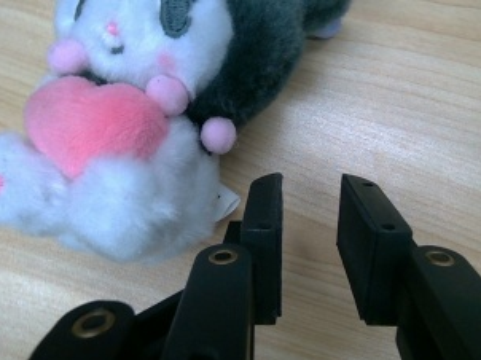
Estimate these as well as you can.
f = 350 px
1. If a robot sorting these two by position mixed up its rule and ordered them right-to-left instead of left-to-right, which comes first, the pink felt heart or the plush toy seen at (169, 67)?
The plush toy
2. Turn the picture a quarter turn counterclockwise: would the pink felt heart be above or below the plush toy?
Below
